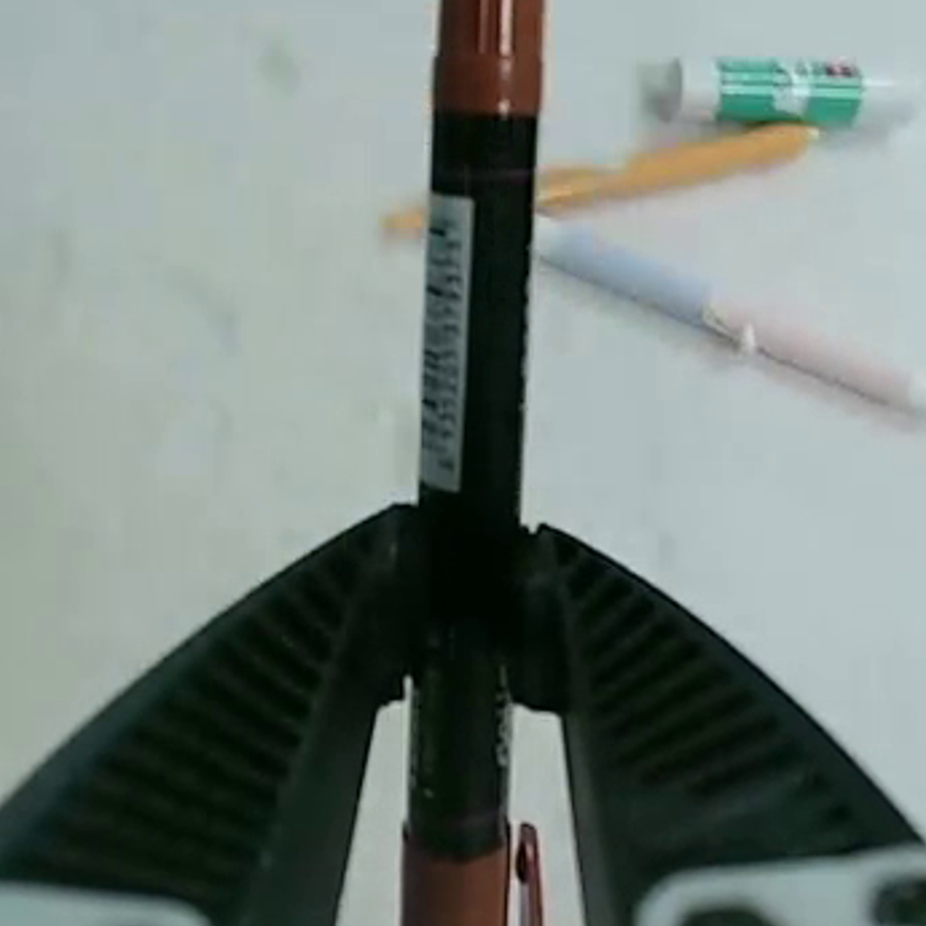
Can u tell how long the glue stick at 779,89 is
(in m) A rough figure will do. 0.09 metres
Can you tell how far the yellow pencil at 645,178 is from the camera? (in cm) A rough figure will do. 38 centimetres
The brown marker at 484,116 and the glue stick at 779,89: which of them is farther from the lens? the glue stick
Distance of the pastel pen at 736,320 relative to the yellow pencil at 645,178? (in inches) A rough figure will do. 2 inches
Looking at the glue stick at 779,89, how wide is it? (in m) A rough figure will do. 0.02 metres
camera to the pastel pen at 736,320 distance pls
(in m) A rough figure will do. 0.36 metres
